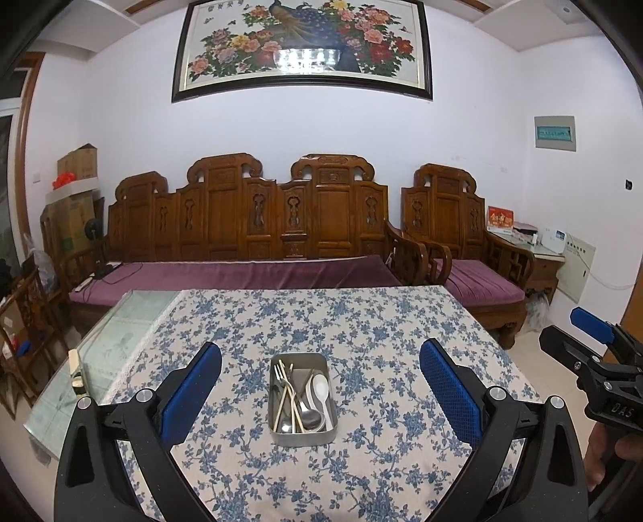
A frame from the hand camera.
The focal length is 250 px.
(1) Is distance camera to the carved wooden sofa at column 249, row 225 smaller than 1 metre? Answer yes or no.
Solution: no
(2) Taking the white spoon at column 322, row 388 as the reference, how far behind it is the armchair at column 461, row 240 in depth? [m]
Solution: around 1.075 metres
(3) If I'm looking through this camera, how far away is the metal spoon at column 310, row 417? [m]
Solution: around 0.423 metres
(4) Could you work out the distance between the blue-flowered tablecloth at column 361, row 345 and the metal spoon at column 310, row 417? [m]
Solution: around 0.269 metres
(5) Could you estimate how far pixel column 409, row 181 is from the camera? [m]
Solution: around 1.516 metres
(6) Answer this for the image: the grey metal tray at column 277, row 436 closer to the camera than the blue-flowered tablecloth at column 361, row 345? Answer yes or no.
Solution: yes
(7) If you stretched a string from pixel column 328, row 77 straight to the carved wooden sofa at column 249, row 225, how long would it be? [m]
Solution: around 1.115 metres
